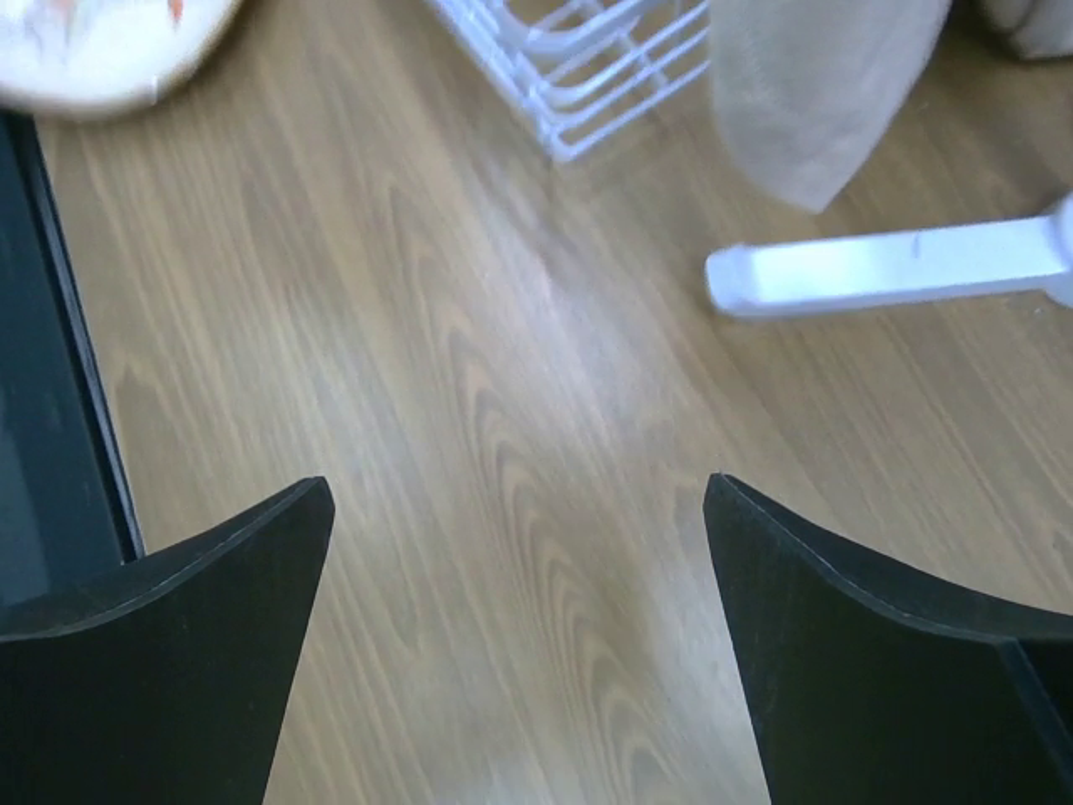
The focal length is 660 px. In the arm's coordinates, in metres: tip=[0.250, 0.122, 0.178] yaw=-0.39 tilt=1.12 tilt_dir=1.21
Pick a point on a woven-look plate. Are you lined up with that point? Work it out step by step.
Woven-look plate: pixel (76, 57)
Where the gripper would land if lowered vertically: (552, 533)
Gap right in the picture ~ -0.278 m
Gap up in the picture ~ 0.281 m
Picture right, in the arm's axes = (cos(yaw), sin(yaw)) = (cos(-0.39), sin(-0.39)) = (0.925, -0.380)
Picture up, in the arm's axes = (-sin(yaw), cos(yaw)) = (0.380, 0.925)
Move = gap right * picture right + gap up * picture up = -0.278 * (0.925, -0.380) + 0.281 * (0.380, 0.925) = (-0.150, 0.366) m
Goal = tip + move = (0.250, 0.122) + (-0.150, 0.366) = (0.100, 0.488) m
Length of the move = sqrt((-0.150)**2 + 0.366**2) = 0.396 m
Lined up (within 0.02 m)? 0.396 >= 0.02, so no
